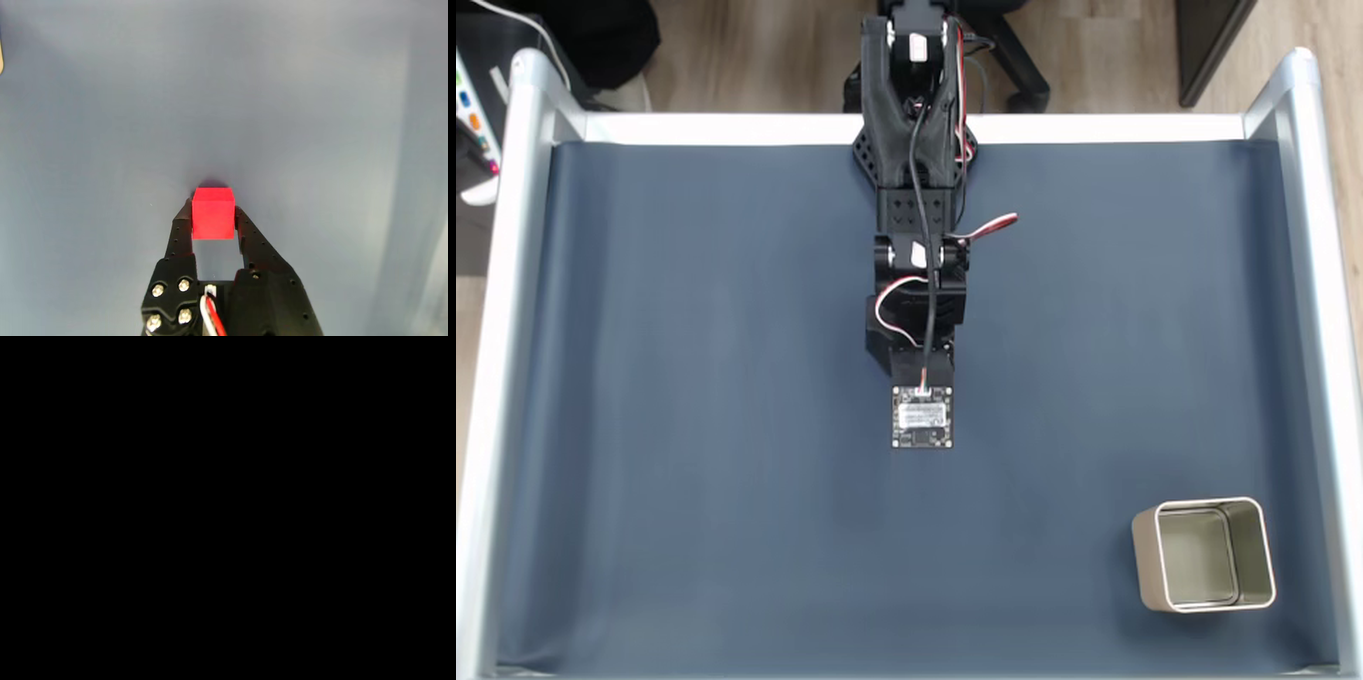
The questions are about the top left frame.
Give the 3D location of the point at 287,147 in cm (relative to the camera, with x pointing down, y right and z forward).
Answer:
(-1.7, 6.0, 15.0)

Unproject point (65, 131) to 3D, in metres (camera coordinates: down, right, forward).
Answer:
(-0.030, -0.130, 0.145)

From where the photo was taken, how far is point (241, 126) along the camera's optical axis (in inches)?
5.81

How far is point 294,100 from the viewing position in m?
0.146

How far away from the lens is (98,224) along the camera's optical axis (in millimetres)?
152

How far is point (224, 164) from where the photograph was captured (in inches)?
5.91

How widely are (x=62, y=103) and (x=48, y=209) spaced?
9.3 cm

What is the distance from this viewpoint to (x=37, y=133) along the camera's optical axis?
0.472ft

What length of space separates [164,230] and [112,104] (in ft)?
0.385

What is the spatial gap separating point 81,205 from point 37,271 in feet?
0.255

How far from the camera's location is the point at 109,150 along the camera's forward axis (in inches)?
5.80

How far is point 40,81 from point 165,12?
11.8cm

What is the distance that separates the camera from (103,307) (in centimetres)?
15.9

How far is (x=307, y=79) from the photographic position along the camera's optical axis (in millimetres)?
145

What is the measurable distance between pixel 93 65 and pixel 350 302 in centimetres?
32.0

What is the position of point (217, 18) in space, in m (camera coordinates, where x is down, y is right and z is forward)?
(-0.121, -0.001, 0.138)

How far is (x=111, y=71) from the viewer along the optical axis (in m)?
0.141
